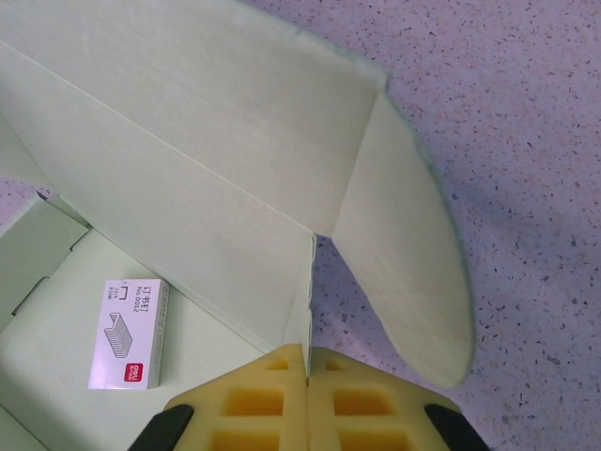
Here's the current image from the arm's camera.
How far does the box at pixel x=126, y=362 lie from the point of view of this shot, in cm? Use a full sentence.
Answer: From the lens, the box at pixel x=126, y=362 is about 18.1 centimeters away.
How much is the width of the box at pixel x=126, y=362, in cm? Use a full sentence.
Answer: The width across the box at pixel x=126, y=362 works out to 3.2 centimeters.
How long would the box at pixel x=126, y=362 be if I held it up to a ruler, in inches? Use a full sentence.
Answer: The real-world length of the box at pixel x=126, y=362 comes to approximately 2.1 inches.
